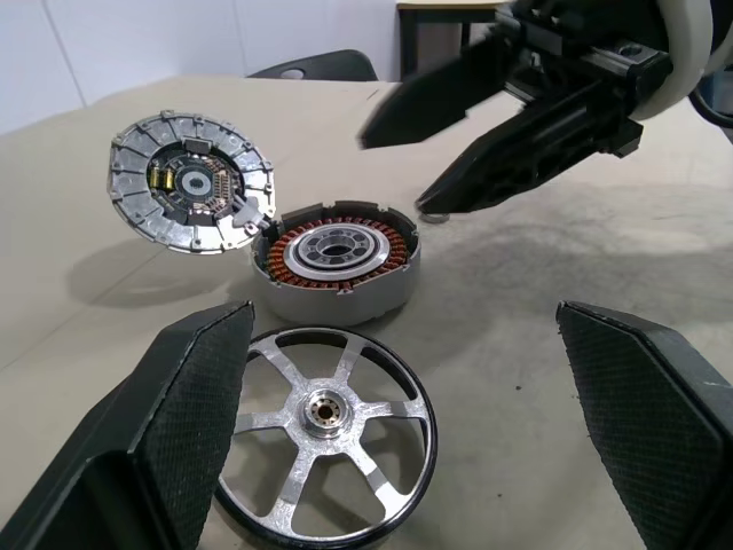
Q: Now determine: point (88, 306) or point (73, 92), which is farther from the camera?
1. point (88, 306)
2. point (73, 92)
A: 2
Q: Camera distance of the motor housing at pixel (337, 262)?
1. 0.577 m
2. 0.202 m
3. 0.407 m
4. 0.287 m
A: 2
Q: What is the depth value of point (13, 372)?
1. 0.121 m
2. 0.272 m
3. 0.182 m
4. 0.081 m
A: 3
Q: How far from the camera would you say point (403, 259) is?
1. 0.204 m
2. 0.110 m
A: 1
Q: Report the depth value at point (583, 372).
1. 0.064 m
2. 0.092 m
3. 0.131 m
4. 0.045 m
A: 2
